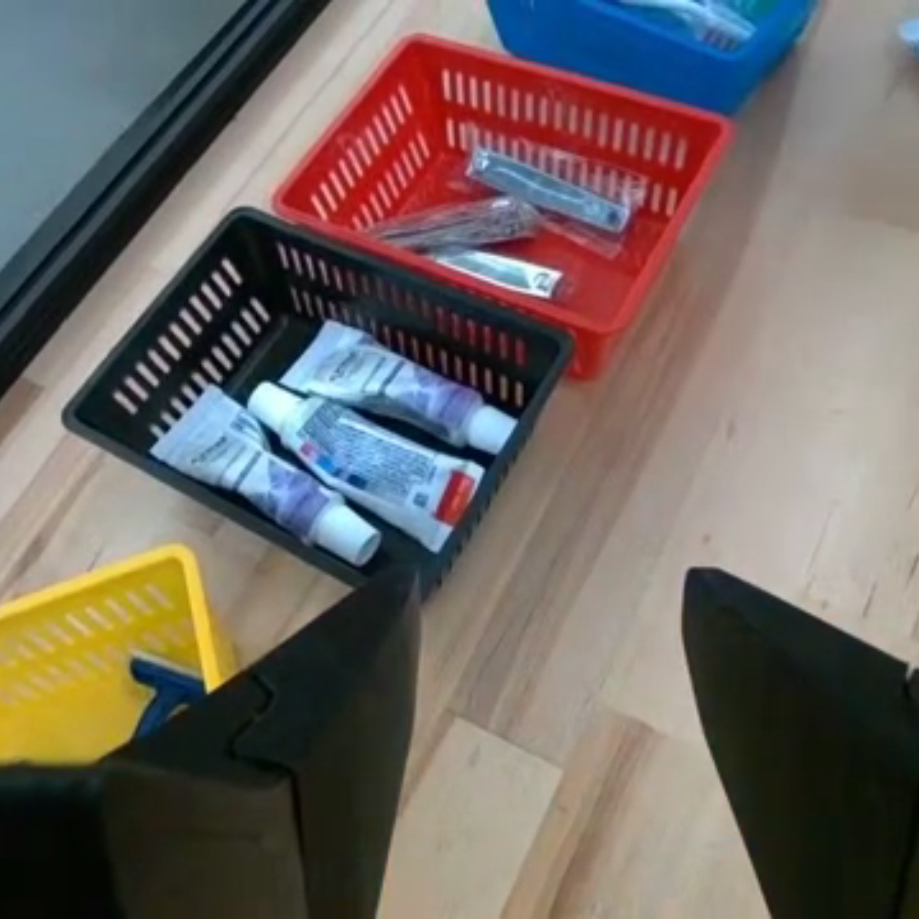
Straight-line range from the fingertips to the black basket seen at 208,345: 26.7 cm.
